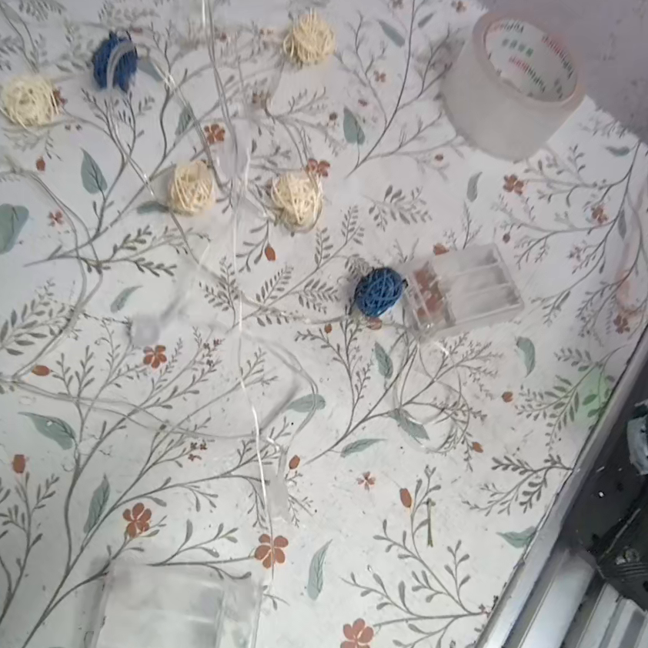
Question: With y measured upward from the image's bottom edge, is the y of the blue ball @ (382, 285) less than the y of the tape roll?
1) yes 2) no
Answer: 1) yes

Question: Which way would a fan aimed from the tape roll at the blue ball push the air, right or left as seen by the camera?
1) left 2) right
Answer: 1) left

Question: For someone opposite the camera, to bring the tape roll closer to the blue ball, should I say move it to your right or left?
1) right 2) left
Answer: 1) right

